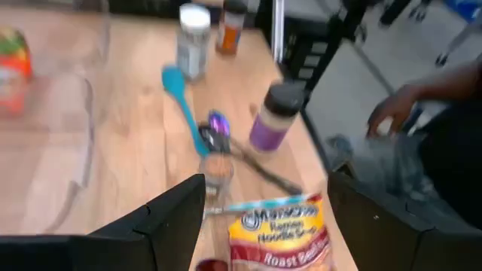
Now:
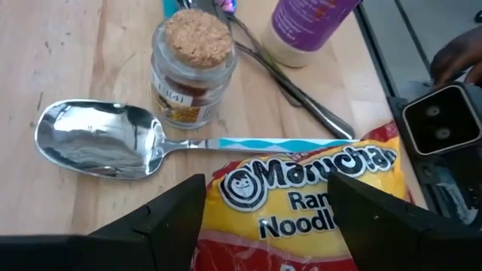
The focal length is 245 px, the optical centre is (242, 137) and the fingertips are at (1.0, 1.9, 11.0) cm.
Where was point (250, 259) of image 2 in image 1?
[254, 252]
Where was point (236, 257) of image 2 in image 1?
[248, 251]
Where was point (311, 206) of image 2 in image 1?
[280, 228]
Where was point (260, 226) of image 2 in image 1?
[258, 237]
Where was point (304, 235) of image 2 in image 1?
[276, 241]
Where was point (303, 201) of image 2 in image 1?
[276, 226]
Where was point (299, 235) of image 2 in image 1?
[274, 241]
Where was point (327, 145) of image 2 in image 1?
[285, 204]
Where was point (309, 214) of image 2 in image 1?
[278, 232]
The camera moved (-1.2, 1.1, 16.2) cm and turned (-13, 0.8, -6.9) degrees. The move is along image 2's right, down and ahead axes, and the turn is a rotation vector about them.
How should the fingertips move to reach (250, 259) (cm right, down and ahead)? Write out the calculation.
Match in image 1: (254, 252)
Lens distortion: small
Corrected for the turn = (254, 252) rotated by (13, -0.8, 6.9) degrees = (240, 190)
Parallax in y = 190 - 259 = -69 px
Pixels from centre = 190 - 137 = 53 px
Depth = (focal length * move down - pixels from centre * move ahead) / parallax = (245 * 1.1 - 53 * 16.2) / (-69) = (269.5 - 858.6) / (-69) = -589.1 / (-69) = 8.5 cm
Right of the camera = (x - centre x) * depth / focal length = (250 - 242) * 8.5 / 245 = 0.3 cm
Down from the camera = (y - centre y) * depth / focal length = (259 - 137) * 8.5 / 245 = 4.2 cm
Offset = (right, down, depth) - fingertips = (0.3, 4.2, 8.5) - (1.0, 1.9, 11.0) = (-0.7, 2.3, -2.5) cm
If I closed now, would that point be between the fingertips? maybe
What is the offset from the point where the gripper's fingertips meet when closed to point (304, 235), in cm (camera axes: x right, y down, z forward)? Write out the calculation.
Match in image 1: (276, 241)
Lens distortion: small
Corrected for the turn = (276, 241) rotated by (13, -0.8, 6.9) degrees = (262, 183)
Parallax in y = 183 - 235 = -52 px
Pixels from centre = 183 - 137 = 46 px
Depth = (focal length * move down - pixels from centre * move ahead) / parallax = (245 * 1.1 - 46 * 16.2) / (-52) = (269.5 - 745.2) / (-52) = -475.7 / (-52) = 9.1 cm
Right of the camera = (x - centre x) * depth / focal length = (304 - 242) * 9.1 / 245 = 2.3 cm
Down from the camera = (y - centre y) * depth / focal length = (235 - 137) * 9.1 / 245 = 3.6 cm
Offset = (right, down, depth) - fingertips = (2.3, 3.6, 9.1) - (1.0, 1.9, 11.0) = (1.3, 1.7, -1.9) cm
If I closed now, would that point be between the fingertips? maybe
